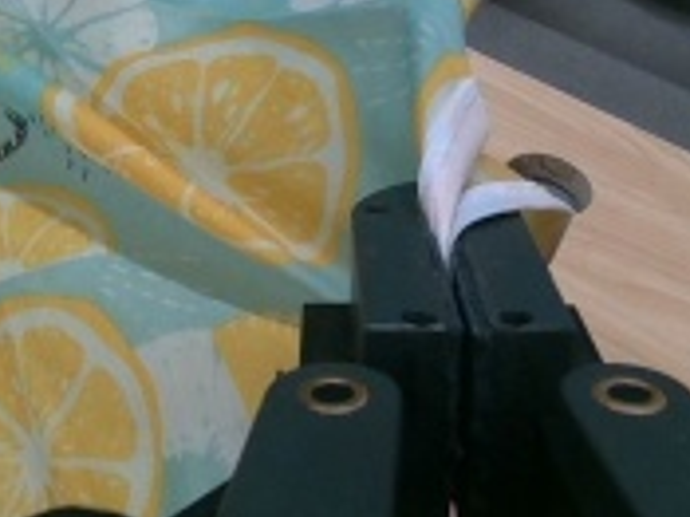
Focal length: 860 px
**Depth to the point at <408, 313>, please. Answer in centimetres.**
8.1 cm or so.

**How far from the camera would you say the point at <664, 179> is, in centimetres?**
About 47.2 cm.

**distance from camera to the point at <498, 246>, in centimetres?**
Approximately 9.3 cm.

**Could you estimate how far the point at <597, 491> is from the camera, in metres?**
Somewhere near 0.063 m.

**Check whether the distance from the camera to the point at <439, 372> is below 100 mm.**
Yes

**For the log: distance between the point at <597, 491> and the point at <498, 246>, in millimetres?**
Looks like 35 mm.

